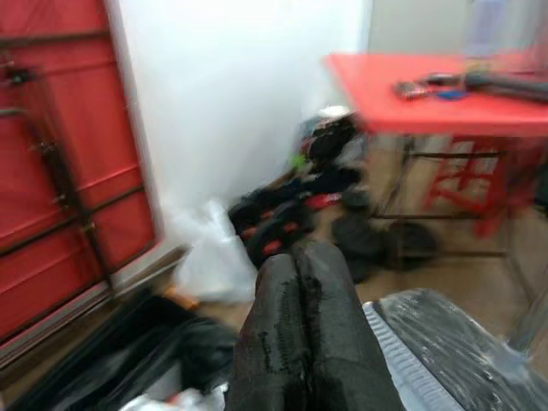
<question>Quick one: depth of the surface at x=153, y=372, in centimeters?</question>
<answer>It's about 73.2 cm away.</answer>
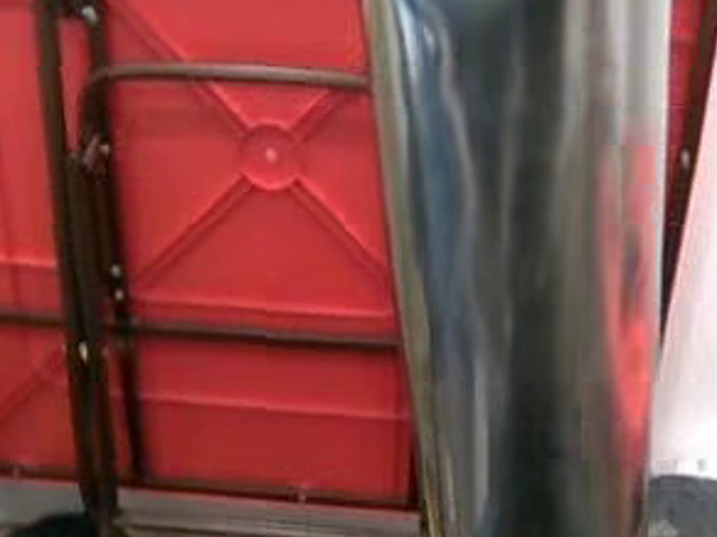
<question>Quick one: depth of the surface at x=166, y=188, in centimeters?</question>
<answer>It's about 108.3 cm away.</answer>
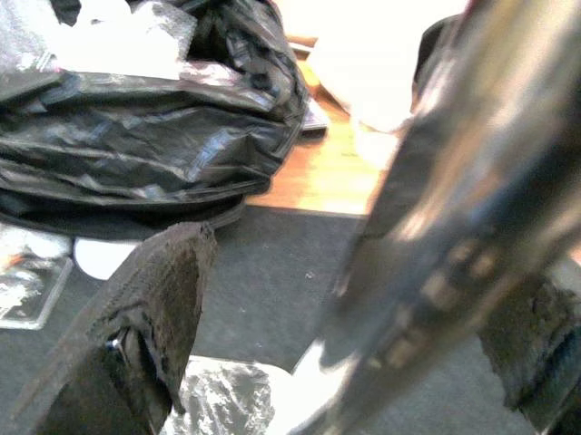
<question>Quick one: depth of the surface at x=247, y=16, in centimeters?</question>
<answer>It's about 52.1 cm away.</answer>
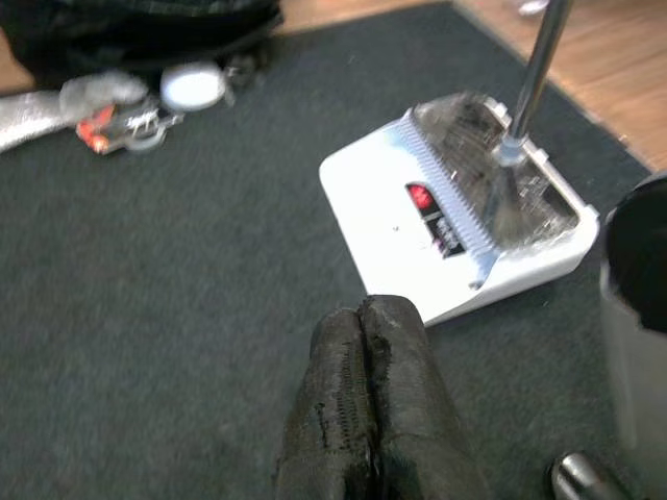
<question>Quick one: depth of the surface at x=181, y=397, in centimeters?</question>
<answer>It's about 41.3 cm away.</answer>
